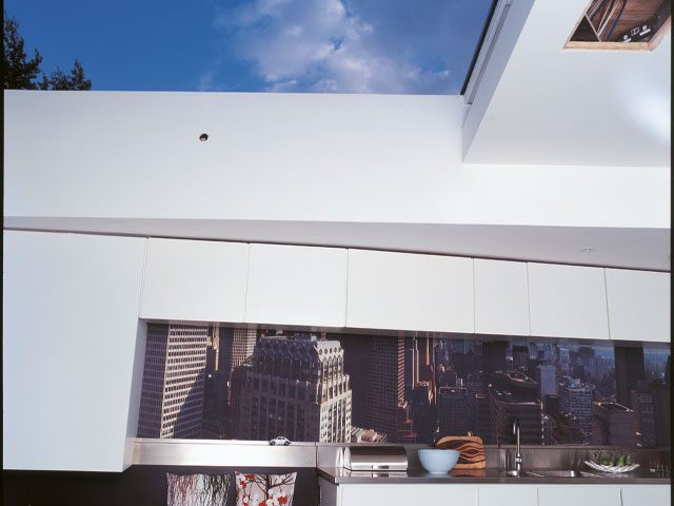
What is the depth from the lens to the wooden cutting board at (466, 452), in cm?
406.6
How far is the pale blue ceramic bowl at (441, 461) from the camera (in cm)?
384.2
